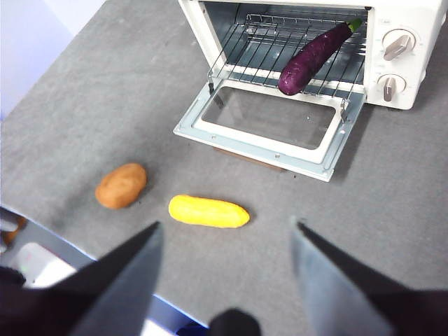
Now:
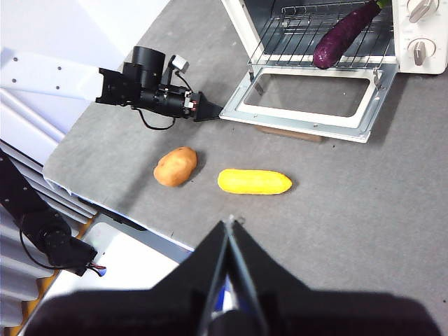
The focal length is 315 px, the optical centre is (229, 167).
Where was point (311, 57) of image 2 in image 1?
[277, 74]
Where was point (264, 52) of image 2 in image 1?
[226, 62]
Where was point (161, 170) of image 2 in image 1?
[104, 191]
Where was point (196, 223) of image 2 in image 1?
hidden
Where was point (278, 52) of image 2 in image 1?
[243, 63]
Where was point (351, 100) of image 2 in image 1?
[314, 126]
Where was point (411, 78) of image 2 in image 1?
[377, 108]
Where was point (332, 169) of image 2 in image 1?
[292, 202]
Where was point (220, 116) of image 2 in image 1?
[175, 132]
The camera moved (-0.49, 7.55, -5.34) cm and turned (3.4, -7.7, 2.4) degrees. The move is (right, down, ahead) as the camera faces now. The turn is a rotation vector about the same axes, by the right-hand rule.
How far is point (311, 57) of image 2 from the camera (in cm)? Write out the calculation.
In image 1: (277, 74)
Lens distortion: small
Without the rotation = (277, 74) rotated by (-3.4, 7.7, -2.4) degrees = (317, 89)
Disparity in y = 89 - 57 = 32 px
Pixels from centre = 89 - 167 = -78 px
Depth = (focal length × move down - pixels from centre × move ahead) / disparity = (315 × 7.55 - (-78) × (-5.34)) / 32 = (2378.25 - 416.52) / 32 = 1961.73 / 32 = 61.3 cm
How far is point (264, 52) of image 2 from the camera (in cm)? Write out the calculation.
In image 1: (226, 62)
Lens distortion: small
Without the rotation = (226, 62) rotated by (-3.4, 7.7, -2.4) degrees = (264, 81)
Disparity in y = 81 - 52 = 29 px
Pixels from centre = 81 - 167 = -86 px
Depth = (focal length × move down - pixels from centre × move ahead) / disparity = (315 × 7.55 - (-86) × (-5.34)) / 29 = (2378.25 - 459.24) / 29 = 1919.01 / 29 = 66.2 cm
